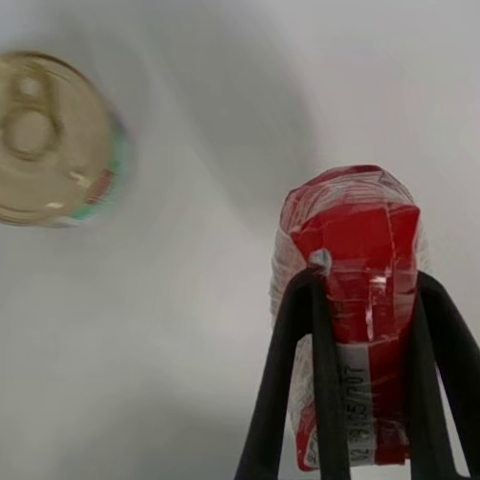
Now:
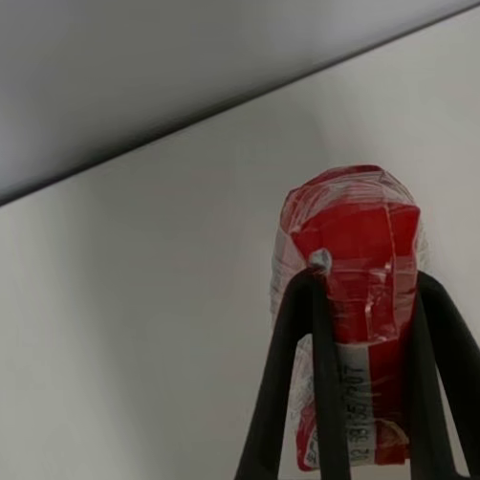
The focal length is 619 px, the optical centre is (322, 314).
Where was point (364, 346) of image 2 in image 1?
moved
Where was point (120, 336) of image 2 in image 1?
out of view
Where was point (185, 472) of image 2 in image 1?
out of view
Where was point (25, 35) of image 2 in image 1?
out of view
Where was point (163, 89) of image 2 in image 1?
out of view
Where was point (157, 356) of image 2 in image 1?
out of view
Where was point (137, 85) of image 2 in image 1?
out of view
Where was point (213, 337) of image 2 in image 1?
out of view
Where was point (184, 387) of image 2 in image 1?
out of view
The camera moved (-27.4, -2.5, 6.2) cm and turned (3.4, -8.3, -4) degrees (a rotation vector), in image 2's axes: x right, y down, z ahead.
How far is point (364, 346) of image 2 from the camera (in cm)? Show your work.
In image 1: it moved, so can't triangulate
Depth ~ 11.3 cm
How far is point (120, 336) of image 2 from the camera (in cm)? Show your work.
In image 1: out of view, so can't triangulate
Depth ~ 26.7 cm
